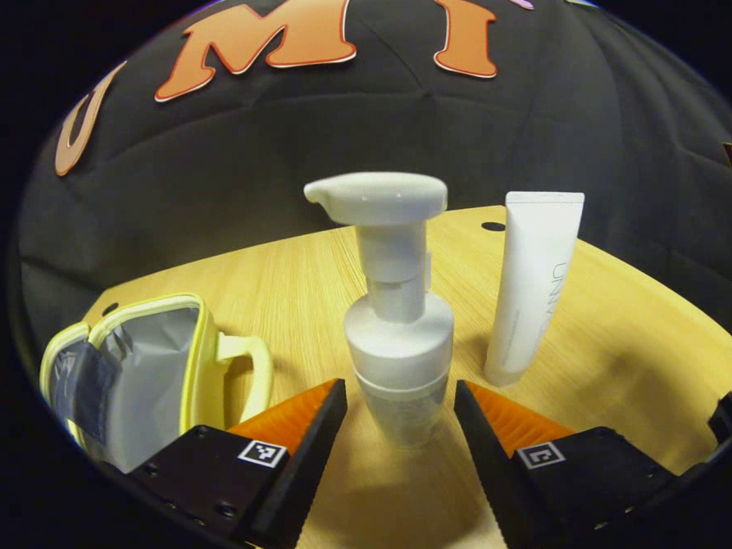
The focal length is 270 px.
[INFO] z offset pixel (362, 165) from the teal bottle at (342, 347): not visible
